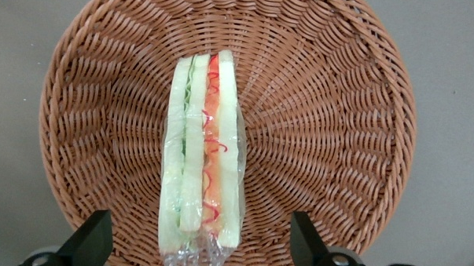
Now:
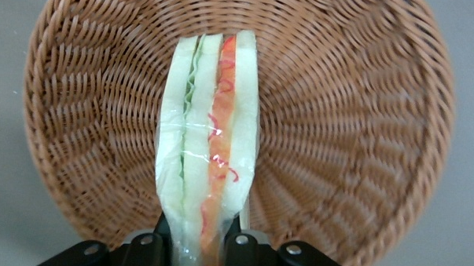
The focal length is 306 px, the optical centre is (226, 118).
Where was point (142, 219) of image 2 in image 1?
[139, 223]
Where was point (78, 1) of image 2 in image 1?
[101, 20]
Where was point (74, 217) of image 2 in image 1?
[76, 218]
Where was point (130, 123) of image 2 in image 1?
[134, 132]
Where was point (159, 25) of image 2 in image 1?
[167, 45]
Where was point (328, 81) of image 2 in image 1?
[312, 101]
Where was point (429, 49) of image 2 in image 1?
[395, 76]
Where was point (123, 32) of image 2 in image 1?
[135, 50]
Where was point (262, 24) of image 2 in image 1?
[258, 49]
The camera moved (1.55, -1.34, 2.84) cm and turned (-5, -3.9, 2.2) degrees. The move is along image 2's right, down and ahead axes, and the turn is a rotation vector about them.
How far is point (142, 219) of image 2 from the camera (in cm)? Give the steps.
In image 1: (139, 223)
Lens distortion: small
Without the rotation = (139, 223) rotated by (5, 3.9, -2.2) degrees = (166, 195)
Parallax in x = 166 - 142 = 24 px
Pixels from centre = 166 - 226 = -60 px
Depth = (focal length * move right - pixels from centre * move ahead) / parallax = (306 * 1.55 - (-60) * 2.84) / 24 = (474.3 - (-170.4)) / 24 = 644.7 / 24 = 26.9 cm
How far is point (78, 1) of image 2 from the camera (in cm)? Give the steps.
In image 1: (101, 20)
Lens distortion: small
Without the rotation = (101, 20) rotated by (5, 3.9, -2.2) degrees = (117, -3)
Parallax in x = 117 - 78 = 39 px
Pixels from centre = 117 - 226 = -109 px
Depth = (focal length * move right - pixels from centre * move ahead) / parallax = (306 * 1.55 - (-109) * 2.84) / 39 = (474.3 - (-309.56)) / 39 = 783.86 / 39 = 20.1 cm
